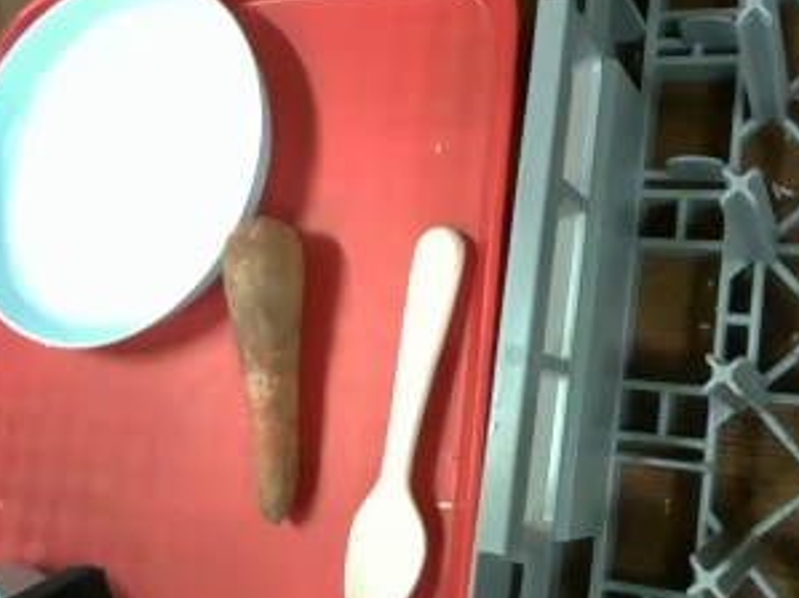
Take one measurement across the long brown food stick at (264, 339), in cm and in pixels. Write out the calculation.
Physical size: about 12.1 cm
Endpoints: (264, 220), (264, 516)
Size in the image = 516 - 220 = 296 px
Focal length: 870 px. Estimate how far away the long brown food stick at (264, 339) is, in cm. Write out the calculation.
Depth = focal length * physical size / size in the image = 870 * 12.1 / 296 = 35.6 cm
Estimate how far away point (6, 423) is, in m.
0.425
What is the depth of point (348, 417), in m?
0.361
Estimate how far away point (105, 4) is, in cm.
42.8
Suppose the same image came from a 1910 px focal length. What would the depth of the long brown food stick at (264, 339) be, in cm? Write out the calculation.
Depth = focal length * physical size / size in the image = 1910 * 12.1 / 296 = 78.1 cm
